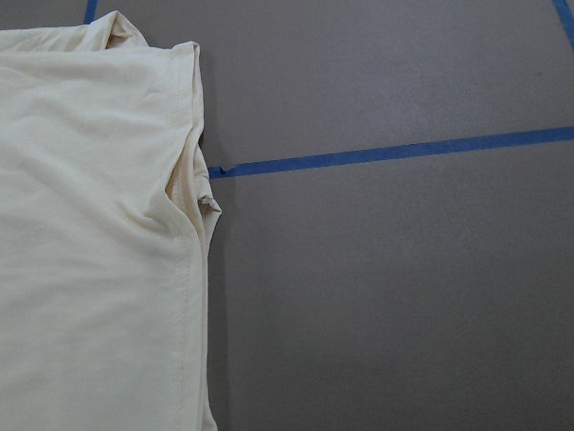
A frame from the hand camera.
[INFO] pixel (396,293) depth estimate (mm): 267
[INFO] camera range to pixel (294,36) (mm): 362
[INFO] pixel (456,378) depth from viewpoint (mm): 244
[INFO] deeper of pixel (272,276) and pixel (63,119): pixel (63,119)
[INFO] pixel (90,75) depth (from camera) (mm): 371
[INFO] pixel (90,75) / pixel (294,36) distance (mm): 175
